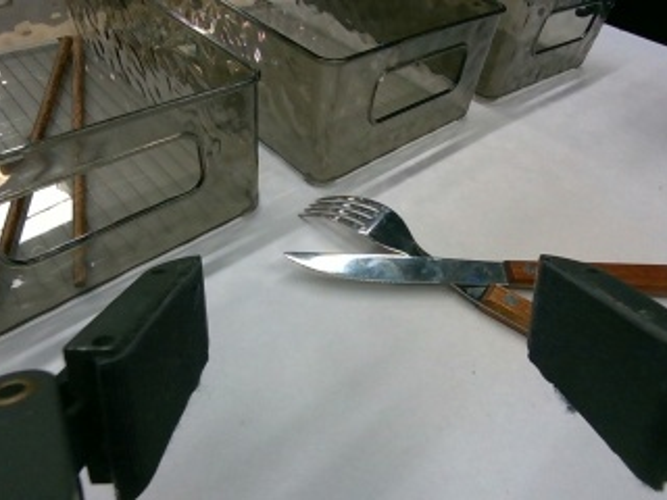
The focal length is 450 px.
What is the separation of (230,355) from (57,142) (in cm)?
10.1

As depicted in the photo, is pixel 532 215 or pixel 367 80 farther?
pixel 532 215

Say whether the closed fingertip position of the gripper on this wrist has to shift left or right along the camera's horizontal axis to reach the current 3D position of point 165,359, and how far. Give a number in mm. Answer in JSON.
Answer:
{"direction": "left", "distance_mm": 38}

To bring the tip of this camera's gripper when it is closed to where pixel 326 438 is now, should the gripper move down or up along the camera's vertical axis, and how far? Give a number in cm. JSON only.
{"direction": "down", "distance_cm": 6.2}

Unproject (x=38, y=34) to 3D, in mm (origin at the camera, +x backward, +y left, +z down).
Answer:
(-344, 226, -166)

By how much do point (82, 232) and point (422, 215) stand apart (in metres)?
0.176

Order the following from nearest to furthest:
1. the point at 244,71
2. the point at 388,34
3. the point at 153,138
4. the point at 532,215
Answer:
the point at 153,138, the point at 244,71, the point at 532,215, the point at 388,34

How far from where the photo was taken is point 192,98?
0.176m

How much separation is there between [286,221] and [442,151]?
127 mm

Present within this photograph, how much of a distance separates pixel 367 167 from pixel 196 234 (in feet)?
0.379

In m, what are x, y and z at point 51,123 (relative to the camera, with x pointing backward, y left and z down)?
(-0.279, 0.175, -0.078)

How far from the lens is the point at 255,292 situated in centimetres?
21.0

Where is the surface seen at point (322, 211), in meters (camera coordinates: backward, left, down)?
(-0.240, 0.006, -0.020)

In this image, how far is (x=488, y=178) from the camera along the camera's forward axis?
287 mm

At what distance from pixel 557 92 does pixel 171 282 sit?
39.2 cm

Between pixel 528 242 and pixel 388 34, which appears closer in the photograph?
pixel 528 242

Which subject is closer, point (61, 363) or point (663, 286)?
point (61, 363)

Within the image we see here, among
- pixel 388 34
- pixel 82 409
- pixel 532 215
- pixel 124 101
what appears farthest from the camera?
pixel 388 34

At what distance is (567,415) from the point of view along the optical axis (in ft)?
0.596

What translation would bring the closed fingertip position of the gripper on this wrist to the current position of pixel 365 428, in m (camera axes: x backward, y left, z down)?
(-0.057, -0.003, 0.060)

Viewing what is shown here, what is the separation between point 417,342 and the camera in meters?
0.199

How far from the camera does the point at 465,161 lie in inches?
11.73

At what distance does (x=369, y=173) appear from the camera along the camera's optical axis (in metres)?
0.279

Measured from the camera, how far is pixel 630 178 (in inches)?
11.92

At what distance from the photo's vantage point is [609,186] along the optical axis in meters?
0.293

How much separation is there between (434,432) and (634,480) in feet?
0.246

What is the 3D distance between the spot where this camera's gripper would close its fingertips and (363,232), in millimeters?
109
